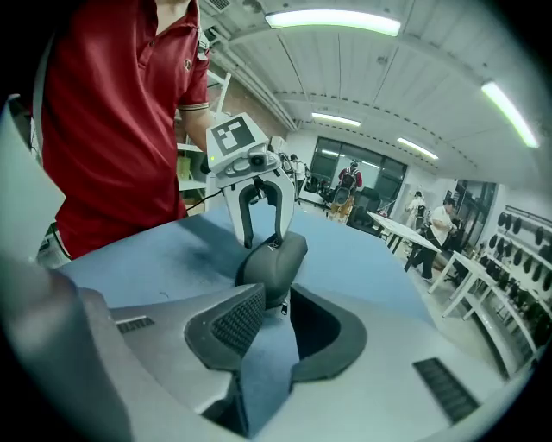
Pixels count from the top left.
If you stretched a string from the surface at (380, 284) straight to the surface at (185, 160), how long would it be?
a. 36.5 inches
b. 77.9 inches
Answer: b.
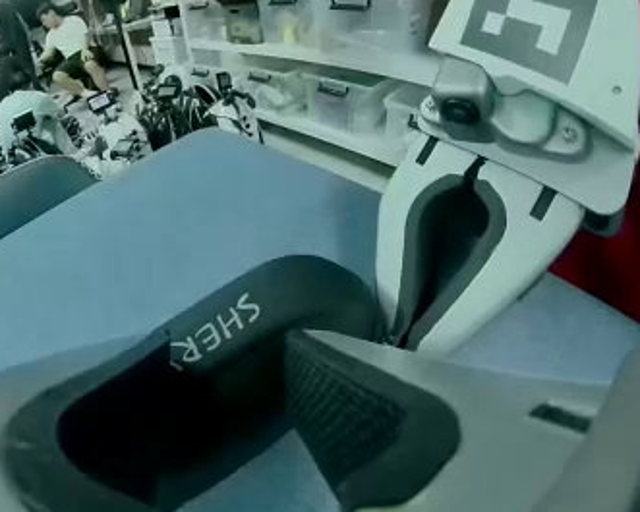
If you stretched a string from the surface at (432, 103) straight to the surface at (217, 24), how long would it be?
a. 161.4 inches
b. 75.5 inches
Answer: b.
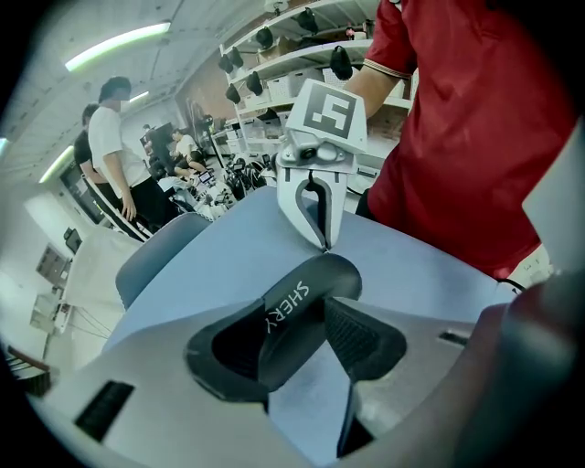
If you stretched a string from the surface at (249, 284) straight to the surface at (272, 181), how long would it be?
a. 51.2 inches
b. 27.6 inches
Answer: a.
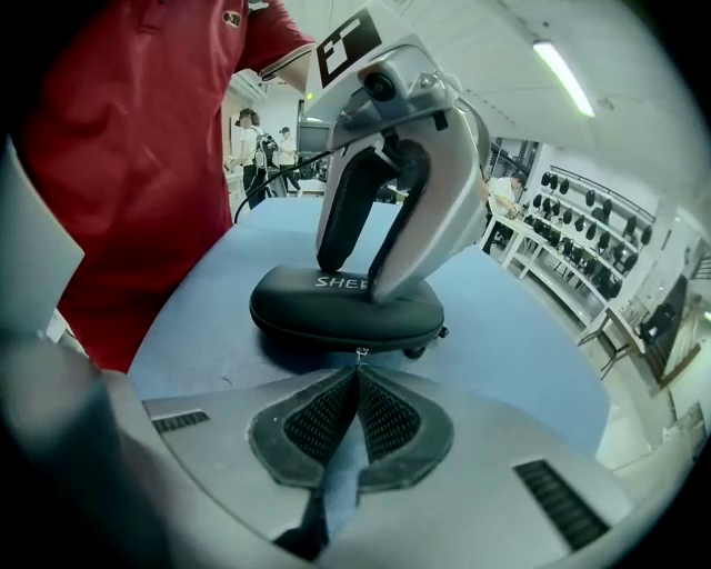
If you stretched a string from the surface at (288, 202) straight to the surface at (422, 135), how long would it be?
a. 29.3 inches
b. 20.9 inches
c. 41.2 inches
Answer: b.
